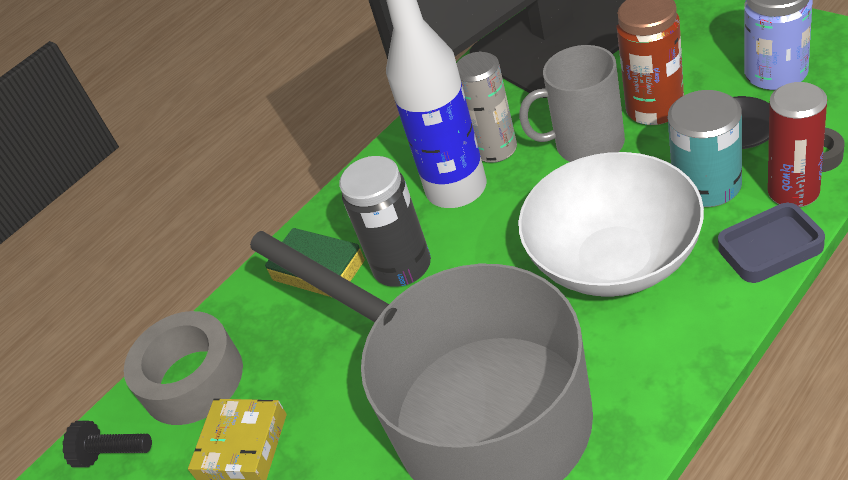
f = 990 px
Estimate depth: the point at 89,355. A rough figure will do. Answer: 239 centimetres.
Estimate depth: the can @ 708,143. A rough figure will do. Answer: 101 centimetres.
Estimate depth: the point at 842,250. A rough figure will do. Answer: 208 centimetres.
Estimate depth: the jar @ 385,220. A rough figure will do. Answer: 102 centimetres.
